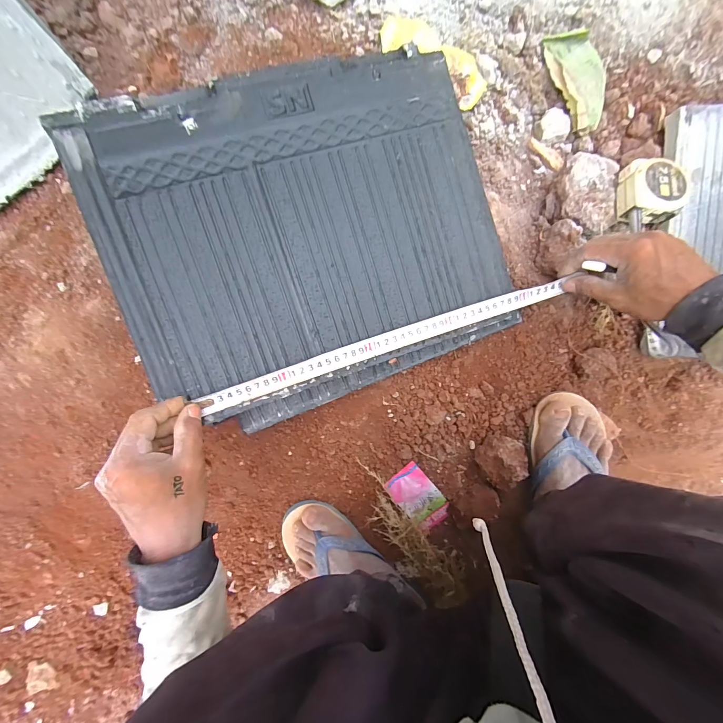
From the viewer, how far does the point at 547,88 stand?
1.515 feet

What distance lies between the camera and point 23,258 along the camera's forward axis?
391 mm

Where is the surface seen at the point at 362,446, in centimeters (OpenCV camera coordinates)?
(0.2, 12.8, 48.8)

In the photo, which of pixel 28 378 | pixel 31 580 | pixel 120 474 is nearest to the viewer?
pixel 120 474

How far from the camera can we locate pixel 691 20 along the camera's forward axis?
436 millimetres

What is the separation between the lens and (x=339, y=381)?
15.51 inches

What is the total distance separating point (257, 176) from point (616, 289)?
1.310 feet

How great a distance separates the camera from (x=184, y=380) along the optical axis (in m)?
0.336

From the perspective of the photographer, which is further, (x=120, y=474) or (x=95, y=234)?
(x=95, y=234)

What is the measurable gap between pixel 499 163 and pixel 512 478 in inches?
17.02

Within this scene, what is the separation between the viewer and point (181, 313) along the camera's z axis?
33.0 centimetres

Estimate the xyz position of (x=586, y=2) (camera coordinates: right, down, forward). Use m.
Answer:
(0.311, -0.496, 0.449)

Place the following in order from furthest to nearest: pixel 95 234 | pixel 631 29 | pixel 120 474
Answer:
1. pixel 631 29
2. pixel 95 234
3. pixel 120 474

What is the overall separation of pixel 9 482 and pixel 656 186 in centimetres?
95.6

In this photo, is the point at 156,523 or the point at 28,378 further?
the point at 28,378

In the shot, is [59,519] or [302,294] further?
[59,519]

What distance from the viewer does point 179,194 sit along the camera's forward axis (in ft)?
1.064

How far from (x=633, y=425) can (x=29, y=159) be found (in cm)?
86.0

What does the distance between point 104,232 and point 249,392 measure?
0.695 ft

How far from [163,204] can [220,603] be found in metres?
0.387

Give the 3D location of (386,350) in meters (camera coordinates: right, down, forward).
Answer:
(0.028, -0.012, 0.370)

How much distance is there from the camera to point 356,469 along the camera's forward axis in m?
0.498

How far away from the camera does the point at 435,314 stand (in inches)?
15.04
